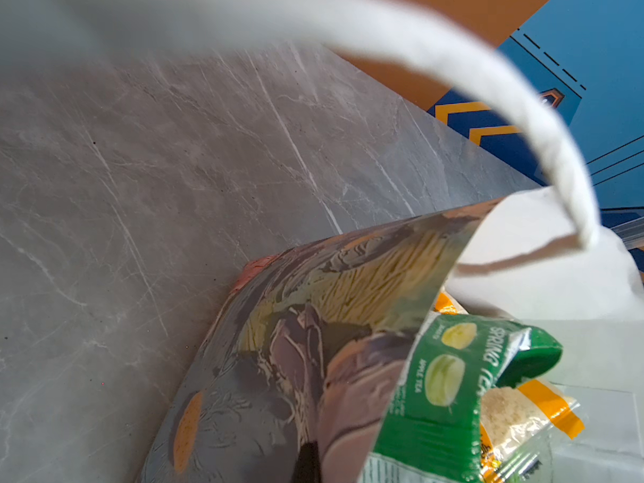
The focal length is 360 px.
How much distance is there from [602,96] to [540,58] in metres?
0.138

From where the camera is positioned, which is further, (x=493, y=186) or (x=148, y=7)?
(x=493, y=186)

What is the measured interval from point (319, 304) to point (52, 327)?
258mm

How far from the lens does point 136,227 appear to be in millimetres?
322

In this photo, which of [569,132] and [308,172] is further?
[569,132]

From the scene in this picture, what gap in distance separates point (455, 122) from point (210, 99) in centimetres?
43.4

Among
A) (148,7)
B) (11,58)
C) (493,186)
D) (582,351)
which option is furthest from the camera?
(493,186)

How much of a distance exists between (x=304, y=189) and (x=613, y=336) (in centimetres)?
31.6

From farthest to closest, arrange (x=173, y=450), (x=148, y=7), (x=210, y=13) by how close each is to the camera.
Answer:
(x=210, y=13), (x=148, y=7), (x=173, y=450)

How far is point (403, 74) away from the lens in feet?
1.841

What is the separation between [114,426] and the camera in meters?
0.266

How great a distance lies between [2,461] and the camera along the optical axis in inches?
9.14

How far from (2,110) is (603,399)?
18.36 inches

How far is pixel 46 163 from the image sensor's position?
0.304 m

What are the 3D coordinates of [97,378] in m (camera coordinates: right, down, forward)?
(-0.172, 0.099, 0.271)

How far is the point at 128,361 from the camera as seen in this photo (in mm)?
284

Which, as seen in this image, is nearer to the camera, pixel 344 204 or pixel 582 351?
pixel 582 351

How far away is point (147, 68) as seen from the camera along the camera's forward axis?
37.7cm

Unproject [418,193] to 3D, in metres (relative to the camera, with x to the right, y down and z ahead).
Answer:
(0.140, -0.065, 0.525)

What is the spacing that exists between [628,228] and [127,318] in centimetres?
109.8

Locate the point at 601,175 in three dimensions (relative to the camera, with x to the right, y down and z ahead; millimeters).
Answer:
(568, -124, 729)

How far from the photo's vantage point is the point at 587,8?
0.466 metres

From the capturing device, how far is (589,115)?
607 millimetres
